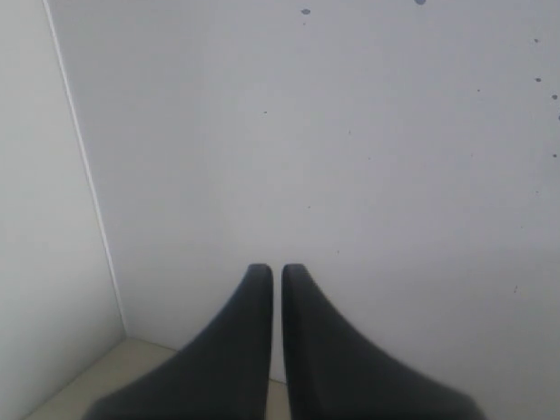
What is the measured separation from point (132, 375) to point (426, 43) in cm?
53.7

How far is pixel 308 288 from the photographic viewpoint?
100 millimetres

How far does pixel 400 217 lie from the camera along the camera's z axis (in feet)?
1.314

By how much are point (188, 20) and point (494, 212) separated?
325 mm

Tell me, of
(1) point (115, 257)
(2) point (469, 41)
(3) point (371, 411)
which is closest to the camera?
(3) point (371, 411)

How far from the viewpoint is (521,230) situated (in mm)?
357

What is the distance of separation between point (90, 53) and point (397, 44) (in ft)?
1.135

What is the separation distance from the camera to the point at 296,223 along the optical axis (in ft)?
1.499

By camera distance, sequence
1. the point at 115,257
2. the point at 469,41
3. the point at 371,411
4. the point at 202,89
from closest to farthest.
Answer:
the point at 371,411
the point at 469,41
the point at 202,89
the point at 115,257

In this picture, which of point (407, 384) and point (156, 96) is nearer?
point (407, 384)

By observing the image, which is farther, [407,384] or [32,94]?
[32,94]

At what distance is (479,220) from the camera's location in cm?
36.9

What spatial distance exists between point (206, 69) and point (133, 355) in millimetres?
429

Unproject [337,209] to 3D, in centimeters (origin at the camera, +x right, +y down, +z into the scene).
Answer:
(5.5, -0.1, 42.8)

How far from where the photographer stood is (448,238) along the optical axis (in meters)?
0.387

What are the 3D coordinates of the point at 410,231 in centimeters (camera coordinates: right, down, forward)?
(11.7, 1.9, 40.2)

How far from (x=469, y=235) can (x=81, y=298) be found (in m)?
0.487

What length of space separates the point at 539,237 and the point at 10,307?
0.542 meters

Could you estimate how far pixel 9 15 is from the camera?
1.536ft

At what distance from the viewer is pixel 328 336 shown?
78 mm

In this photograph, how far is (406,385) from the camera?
0.063 meters

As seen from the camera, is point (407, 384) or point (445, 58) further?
point (445, 58)

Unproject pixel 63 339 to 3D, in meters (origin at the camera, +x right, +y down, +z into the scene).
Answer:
(-0.278, 0.166, 0.585)
